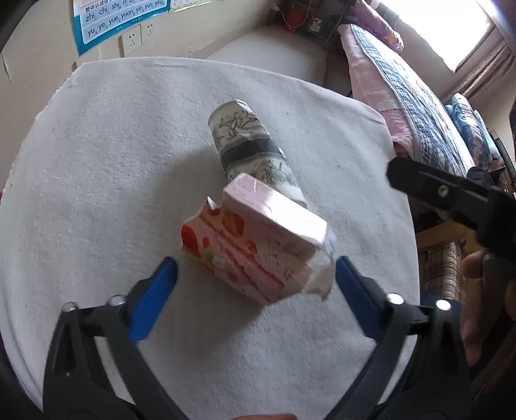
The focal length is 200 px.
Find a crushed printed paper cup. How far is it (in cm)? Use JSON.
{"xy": [246, 148], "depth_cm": 12.7}
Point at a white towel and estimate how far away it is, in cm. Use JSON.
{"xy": [119, 159], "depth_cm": 13.9}
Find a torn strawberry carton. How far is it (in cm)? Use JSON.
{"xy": [273, 250], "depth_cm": 10.9}
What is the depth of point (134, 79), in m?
0.173
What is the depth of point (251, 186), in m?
0.113
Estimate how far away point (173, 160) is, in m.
0.155
